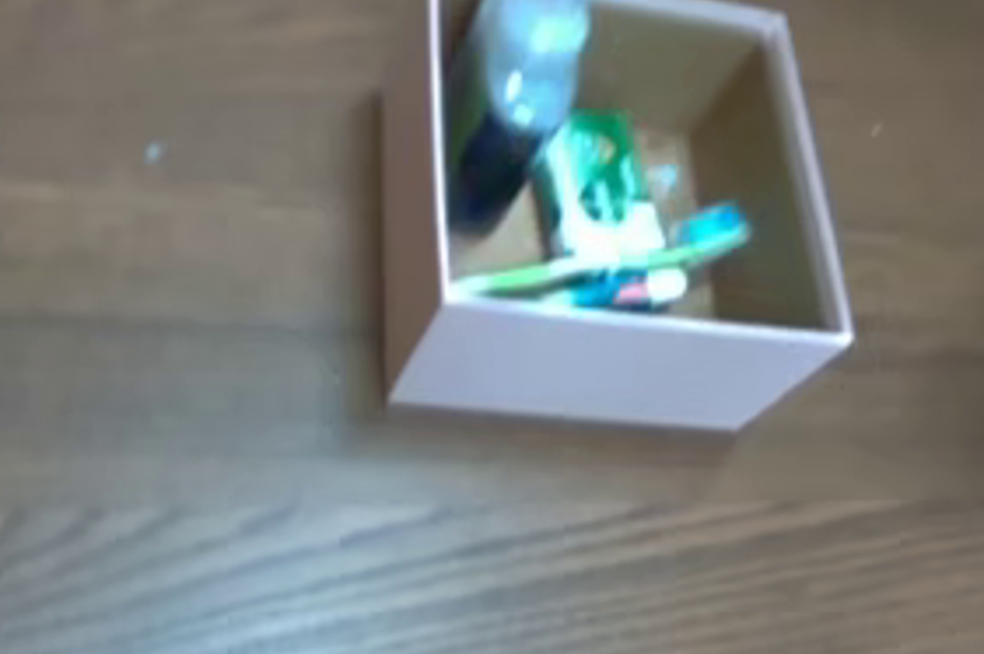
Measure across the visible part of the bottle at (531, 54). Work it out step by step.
Physical size ≈ 5.0 cm
Edges: (471, 36), (574, 68)
Size in the image = √((574 - 471)² + (68 - 36)²) = 108 px
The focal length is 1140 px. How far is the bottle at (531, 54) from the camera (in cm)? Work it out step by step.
Depth = focal length × physical size / size in the image = 1140 × 5.0 / 108 = 52.8 cm
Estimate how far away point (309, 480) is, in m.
0.505
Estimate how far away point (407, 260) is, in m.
0.505
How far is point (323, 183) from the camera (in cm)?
57.6
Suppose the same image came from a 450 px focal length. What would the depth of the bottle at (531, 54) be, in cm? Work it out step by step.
Depth = focal length × physical size / size in the image = 450 × 5.0 / 108 = 20.8 cm
